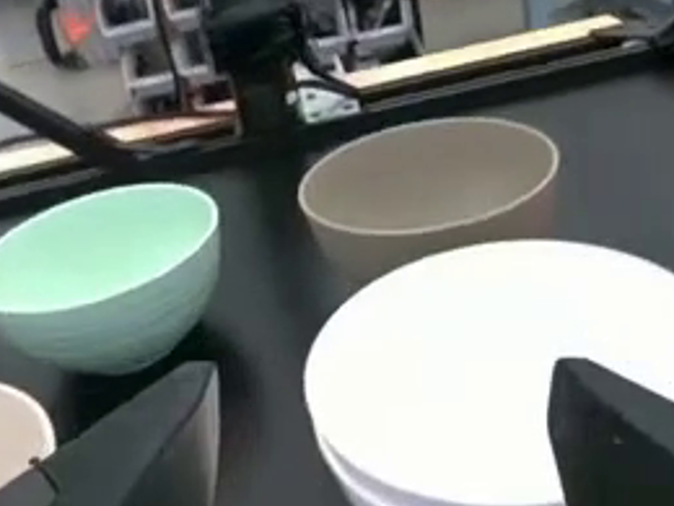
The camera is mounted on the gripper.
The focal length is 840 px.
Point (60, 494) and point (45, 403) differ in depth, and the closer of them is point (60, 494).
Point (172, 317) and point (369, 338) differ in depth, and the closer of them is point (369, 338).
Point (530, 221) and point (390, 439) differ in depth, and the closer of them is point (390, 439).
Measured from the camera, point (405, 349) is 34.3 cm away.
